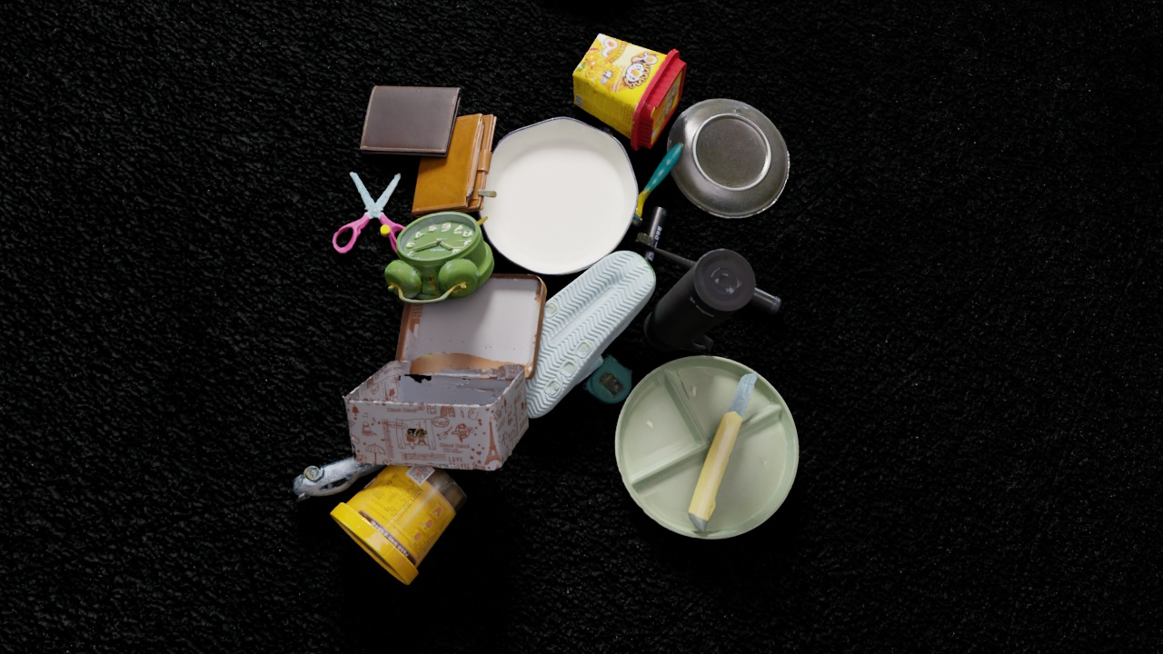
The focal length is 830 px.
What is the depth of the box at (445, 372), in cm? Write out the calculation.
Endpoints: (343, 396), (526, 396)
Physical size ≈ 21.3 cm
Size in the image = 526 - 343 = 183 px
Depth = focal length * physical size / size in the image = 830 * 21.3 / 183 = 96.6 cm
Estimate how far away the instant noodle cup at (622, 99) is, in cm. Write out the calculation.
Endpoints: (585, 53), (674, 111)
Physical size ≈ 14.2 cm
Size in the image = sqrt((674 - 585)^2 + (111 - 53)^2) = 106 px
Depth = focal length * physical size / size in the image = 830 * 14.2 / 106 = 111.2 cm
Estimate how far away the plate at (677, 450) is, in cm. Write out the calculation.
Endpoints: (615, 447), (798, 447)
Physical size ≈ 23.0 cm
Size in the image = 798 - 615 = 183 px
Depth = focal length * physical size / size in the image = 830 * 23.0 / 183 = 104.3 cm
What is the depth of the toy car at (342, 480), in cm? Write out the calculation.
Endpoints: (293, 487), (383, 466)
Physical size ≈ 10.8 cm
Size in the image = sqrt((383 - 293)^2 + (487 - 466)^2) = 92 px
Depth = focal length * physical size / size in the image = 830 * 10.8 / 92 = 97.4 cm
